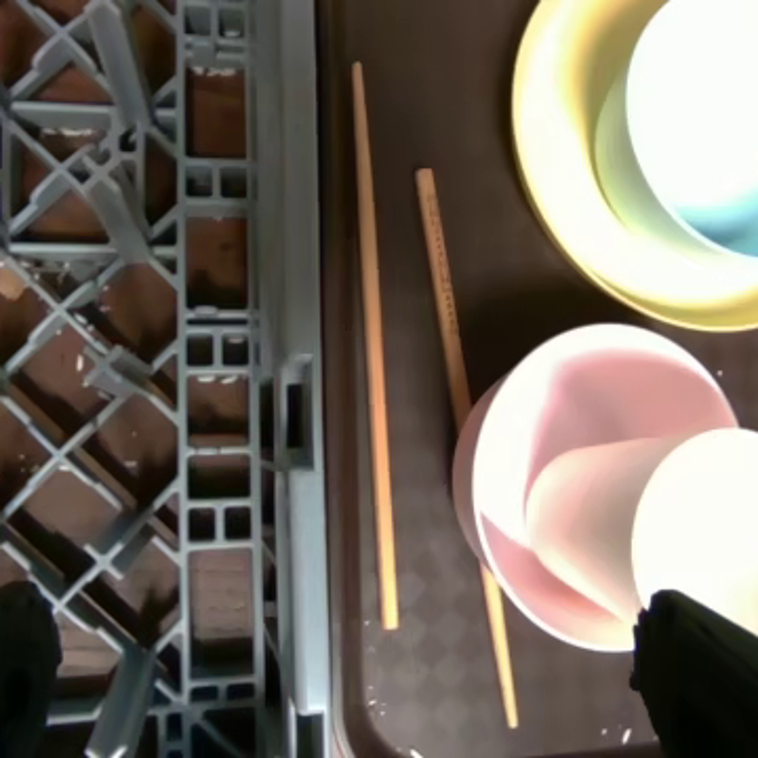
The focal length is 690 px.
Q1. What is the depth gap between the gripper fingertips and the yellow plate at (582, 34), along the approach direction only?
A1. 27.1cm along the approach axis.

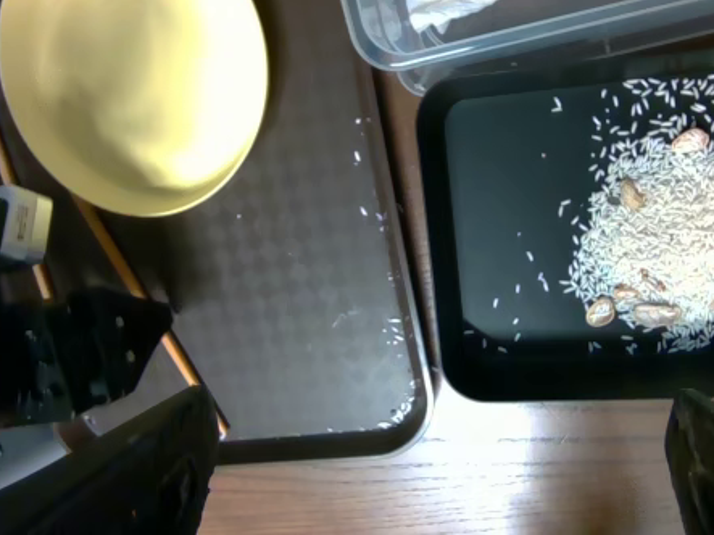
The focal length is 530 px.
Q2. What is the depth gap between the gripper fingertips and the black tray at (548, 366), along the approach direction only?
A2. 20.2cm along the approach axis.

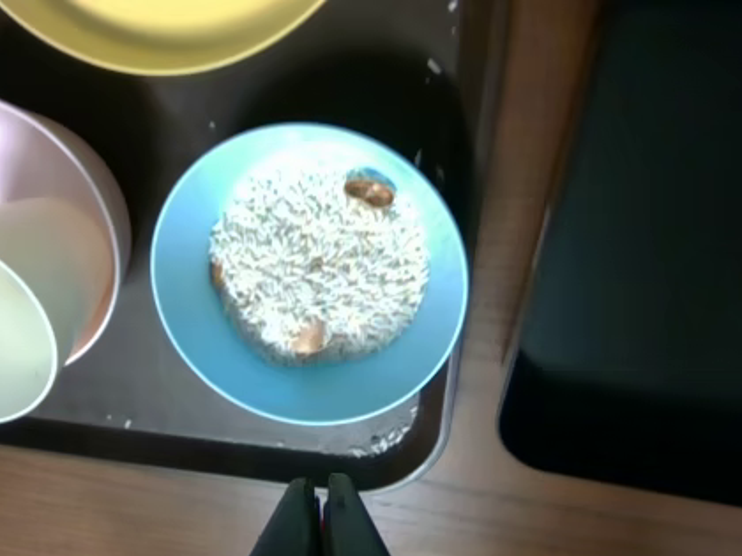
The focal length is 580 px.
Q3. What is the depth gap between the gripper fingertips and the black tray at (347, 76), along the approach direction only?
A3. 17.3cm along the approach axis.

